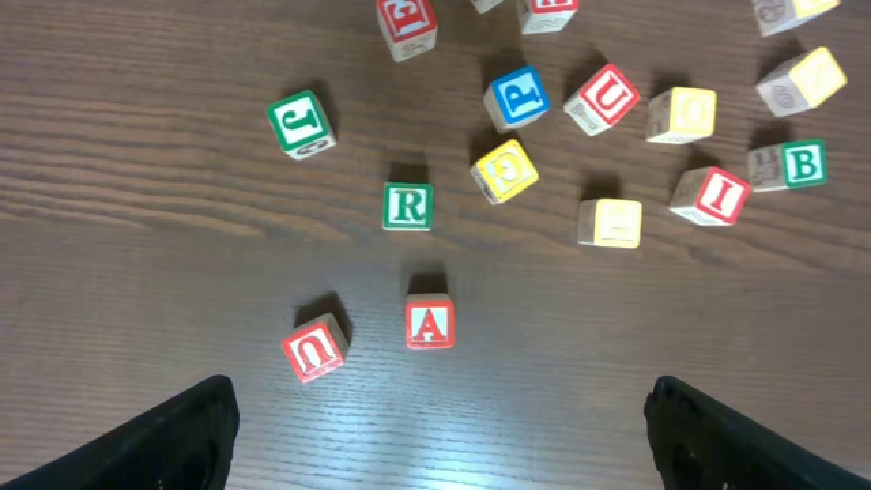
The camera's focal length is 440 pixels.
Between the block at [606, 97] and the green-edged cube at [406, 217], which would max() with key set to pixel x return, the green-edged cube at [406, 217] or the block at [606, 97]? The block
With y measured upward from the image's bottom edge, is the y of the block at [606, 97] less than the y of the green-edged cube at [406, 217]? No
To come at the block at [606, 97] from its side facing away from the gripper, should you approach it from its left or right, in the camera's view? Right
